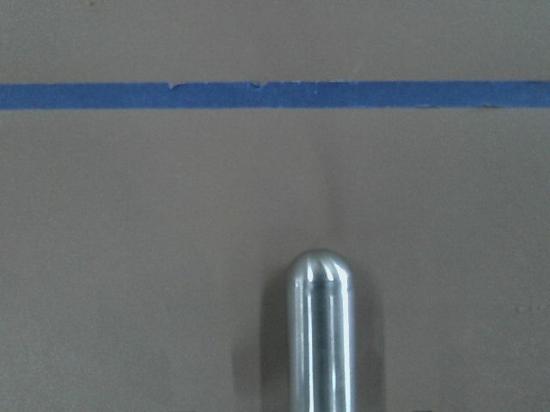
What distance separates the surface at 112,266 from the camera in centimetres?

Depth: 16.0 cm.

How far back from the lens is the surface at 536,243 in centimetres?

Somewhere near 15.6 cm.

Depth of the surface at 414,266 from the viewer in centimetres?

About 15.8 cm.

